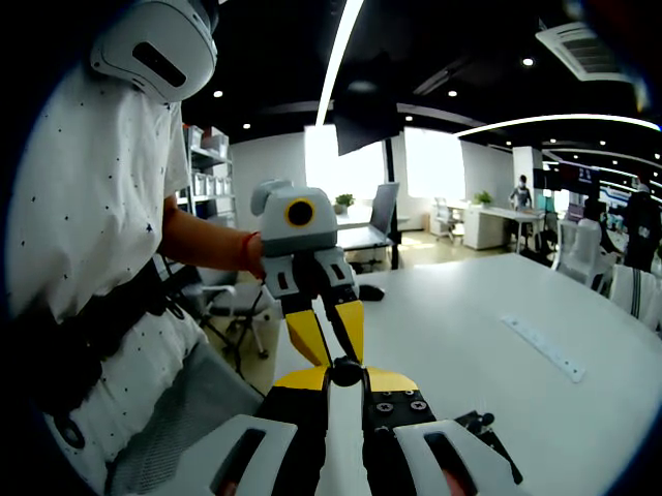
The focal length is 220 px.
Of point (307,377) and point (513,159), the camera is closer to point (307,377).
From the lens, point (514,179) is about 455 centimetres away.
The estimated distance from point (312,153) to point (428,142) is 269 centimetres.
The distance from the camera to point (248,127) is 358 centimetres.
The distance of point (197,302) from point (513,159) is about 747 centimetres.
From the lens, point (197,302) is about 142 centimetres away.
Measured from the camera, point (428,142) is 426 centimetres away.
The camera is separated from point (312,153) by 401 centimetres.
